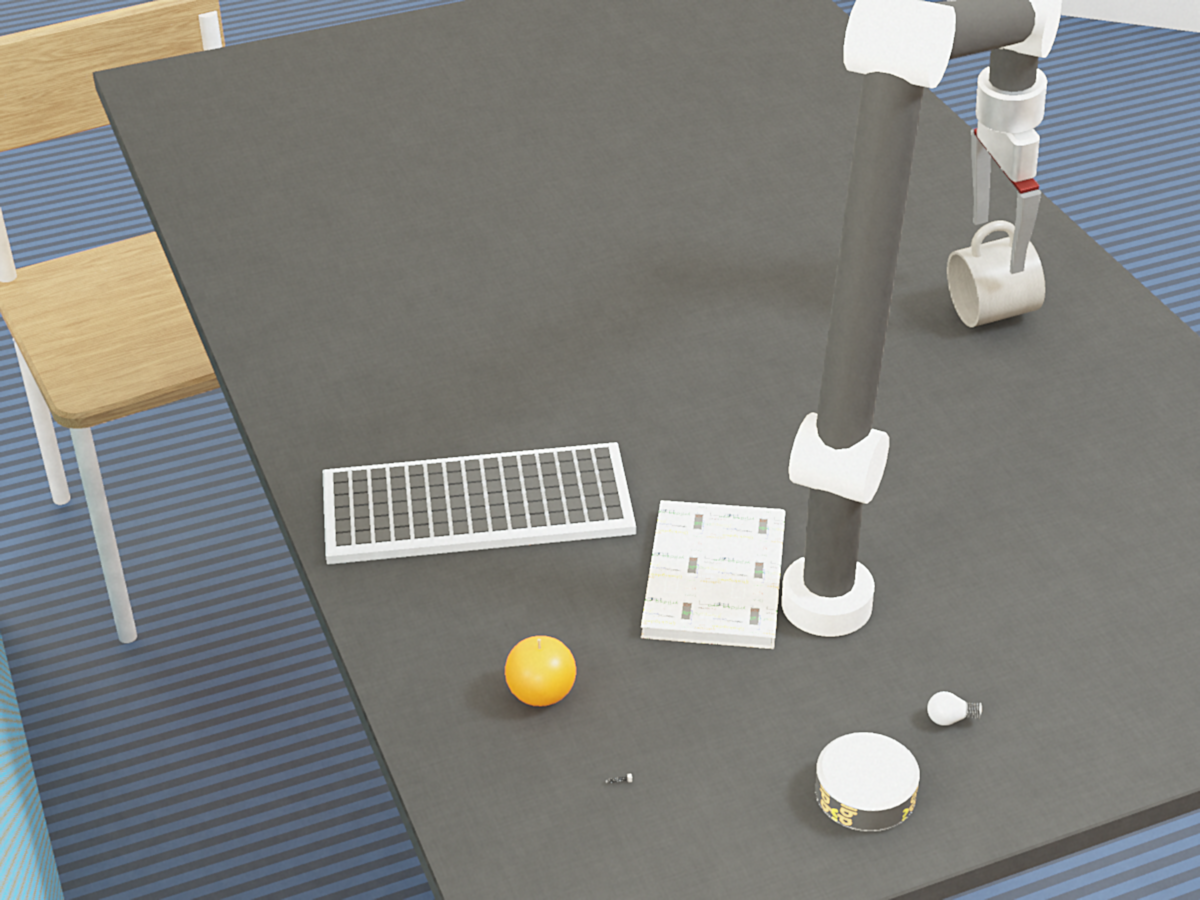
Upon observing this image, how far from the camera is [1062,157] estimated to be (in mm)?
4214

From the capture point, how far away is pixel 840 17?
2.775 metres

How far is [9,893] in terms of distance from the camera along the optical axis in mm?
1394

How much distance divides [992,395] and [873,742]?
557 millimetres

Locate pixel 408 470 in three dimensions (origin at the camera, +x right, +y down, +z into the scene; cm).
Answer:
(-19.3, 2.1, 199.0)

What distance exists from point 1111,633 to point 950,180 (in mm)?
795

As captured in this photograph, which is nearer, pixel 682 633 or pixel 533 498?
pixel 682 633

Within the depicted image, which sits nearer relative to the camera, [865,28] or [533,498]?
[865,28]

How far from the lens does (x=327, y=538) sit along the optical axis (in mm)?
1917

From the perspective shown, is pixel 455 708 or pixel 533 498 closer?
pixel 455 708

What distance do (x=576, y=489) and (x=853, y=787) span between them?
0.469 meters

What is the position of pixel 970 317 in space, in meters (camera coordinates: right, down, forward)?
(0.414, -0.148, 2.200)

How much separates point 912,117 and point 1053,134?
2.859 m

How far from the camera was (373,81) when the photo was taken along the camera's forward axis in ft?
8.693

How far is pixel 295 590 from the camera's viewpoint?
10.503 feet

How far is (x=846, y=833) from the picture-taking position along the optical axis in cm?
164.4

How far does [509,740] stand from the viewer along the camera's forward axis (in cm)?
172.9
